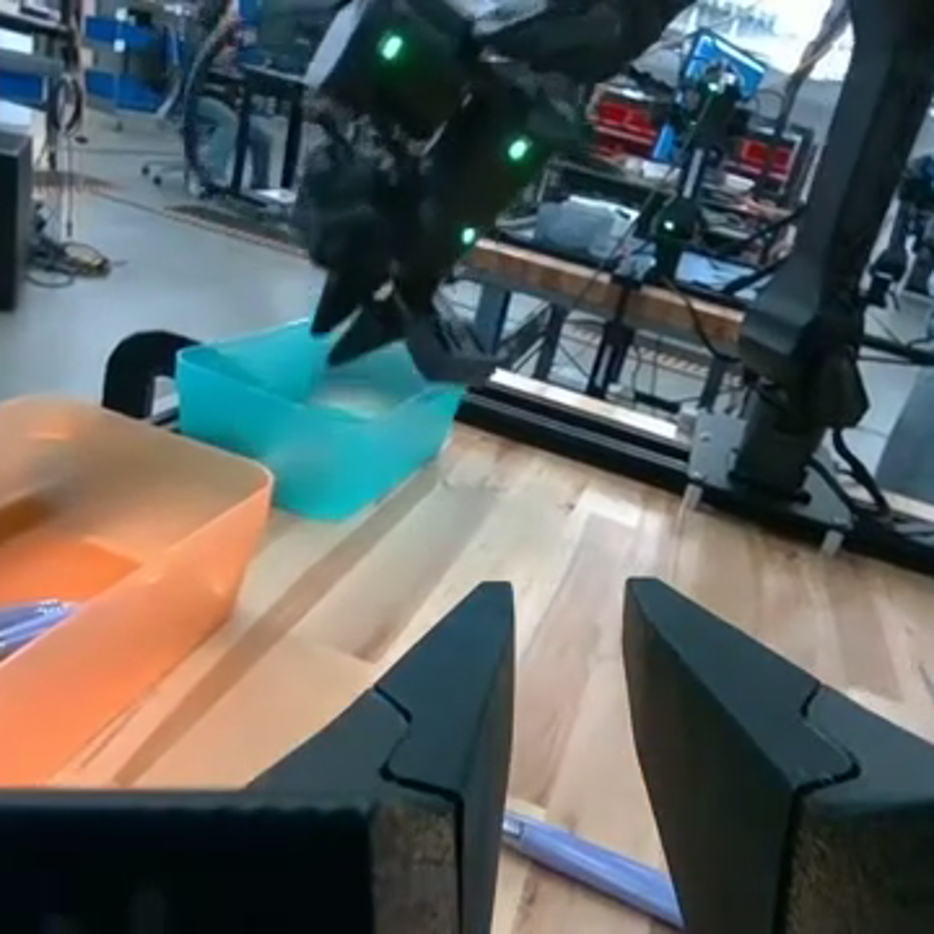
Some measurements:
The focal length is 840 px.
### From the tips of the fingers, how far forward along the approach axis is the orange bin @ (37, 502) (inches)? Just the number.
10.6

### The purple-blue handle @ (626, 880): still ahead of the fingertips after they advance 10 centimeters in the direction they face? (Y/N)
Y

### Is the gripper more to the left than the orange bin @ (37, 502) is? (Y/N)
N

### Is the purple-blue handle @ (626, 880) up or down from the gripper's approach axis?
down

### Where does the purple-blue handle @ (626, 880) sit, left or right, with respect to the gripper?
right

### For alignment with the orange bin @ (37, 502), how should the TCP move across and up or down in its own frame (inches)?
left 9.0, down 3.6

